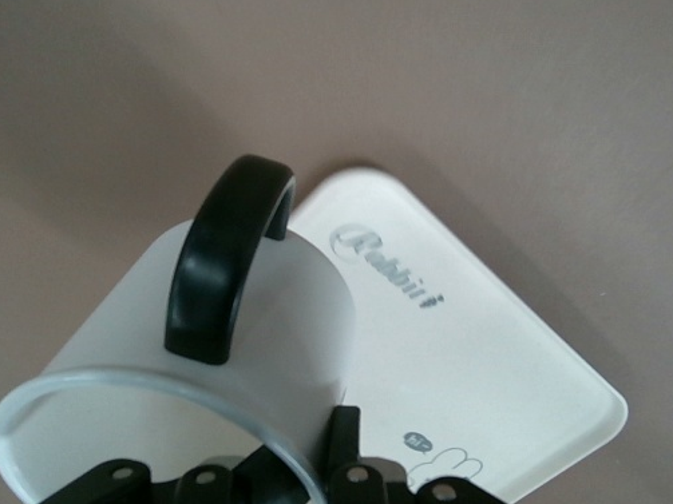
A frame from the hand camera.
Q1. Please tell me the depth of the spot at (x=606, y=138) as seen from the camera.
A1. around 302 mm

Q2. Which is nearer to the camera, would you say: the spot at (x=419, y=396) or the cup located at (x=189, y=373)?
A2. the cup located at (x=189, y=373)

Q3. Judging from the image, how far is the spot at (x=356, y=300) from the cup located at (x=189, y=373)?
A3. around 229 mm

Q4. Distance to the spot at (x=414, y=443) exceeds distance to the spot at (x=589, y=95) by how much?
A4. around 118 mm

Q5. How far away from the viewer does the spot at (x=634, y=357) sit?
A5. around 374 mm

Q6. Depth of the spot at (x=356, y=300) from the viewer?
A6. around 346 mm

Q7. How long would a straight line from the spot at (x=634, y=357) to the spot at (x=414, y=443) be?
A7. around 179 mm

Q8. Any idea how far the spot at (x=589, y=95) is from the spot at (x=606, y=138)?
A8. around 29 mm

